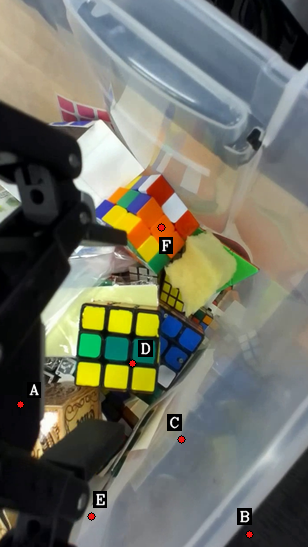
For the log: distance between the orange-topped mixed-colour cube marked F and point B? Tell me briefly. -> Roughly 124.8 centimeters.
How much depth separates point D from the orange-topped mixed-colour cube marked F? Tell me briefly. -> 4.5 centimeters more distance.
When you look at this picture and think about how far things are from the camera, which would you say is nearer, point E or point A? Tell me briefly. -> Going with point A.
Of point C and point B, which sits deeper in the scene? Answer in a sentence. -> Point B is further away.
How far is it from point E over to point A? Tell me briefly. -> Roughly 20.1 centimeters.
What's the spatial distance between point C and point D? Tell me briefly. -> About 6.3 centimeters apart.
